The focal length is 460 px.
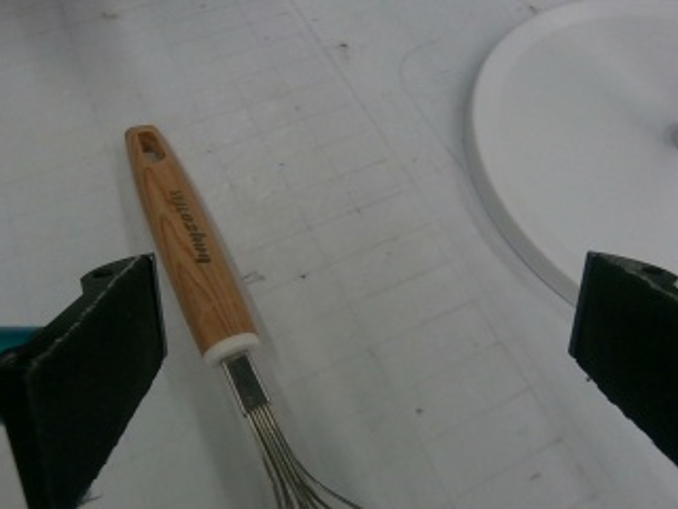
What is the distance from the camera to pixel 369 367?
0.174m

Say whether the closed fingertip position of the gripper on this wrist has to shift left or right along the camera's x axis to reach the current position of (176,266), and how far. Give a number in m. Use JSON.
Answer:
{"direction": "left", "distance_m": 0.062}

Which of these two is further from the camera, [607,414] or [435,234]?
[435,234]

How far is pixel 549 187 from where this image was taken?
0.663ft

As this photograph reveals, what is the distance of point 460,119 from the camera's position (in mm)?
234

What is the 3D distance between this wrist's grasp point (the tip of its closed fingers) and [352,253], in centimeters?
8.3

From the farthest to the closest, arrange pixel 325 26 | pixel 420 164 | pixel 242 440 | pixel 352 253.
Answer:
pixel 325 26 > pixel 420 164 > pixel 352 253 > pixel 242 440

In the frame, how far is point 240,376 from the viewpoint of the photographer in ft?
0.523

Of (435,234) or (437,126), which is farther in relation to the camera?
(437,126)

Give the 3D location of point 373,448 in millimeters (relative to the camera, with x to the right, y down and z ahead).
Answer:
(12, 68, 161)

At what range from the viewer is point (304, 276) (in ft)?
0.622

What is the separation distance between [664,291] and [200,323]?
0.128 m

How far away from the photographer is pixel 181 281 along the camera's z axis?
0.532ft

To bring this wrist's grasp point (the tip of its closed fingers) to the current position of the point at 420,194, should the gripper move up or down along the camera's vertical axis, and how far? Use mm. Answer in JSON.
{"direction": "up", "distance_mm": 34}

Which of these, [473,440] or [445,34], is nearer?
[473,440]

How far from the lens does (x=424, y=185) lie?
0.214m

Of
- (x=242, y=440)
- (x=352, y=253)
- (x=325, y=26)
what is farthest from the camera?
(x=325, y=26)

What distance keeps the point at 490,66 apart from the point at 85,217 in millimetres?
208

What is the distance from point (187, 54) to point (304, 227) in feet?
0.416

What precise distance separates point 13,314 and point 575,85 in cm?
27.4

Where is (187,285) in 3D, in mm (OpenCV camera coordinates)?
(-54, 11, 161)

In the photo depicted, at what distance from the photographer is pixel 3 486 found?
0.148 m

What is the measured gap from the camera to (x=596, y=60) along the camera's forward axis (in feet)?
0.790

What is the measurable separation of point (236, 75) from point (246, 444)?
0.596 ft

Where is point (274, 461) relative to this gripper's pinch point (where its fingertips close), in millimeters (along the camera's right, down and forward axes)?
(-26, 64, 43)

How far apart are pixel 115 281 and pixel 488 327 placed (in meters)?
0.147

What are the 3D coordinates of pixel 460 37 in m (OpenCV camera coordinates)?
(0.068, -0.123, 0.262)
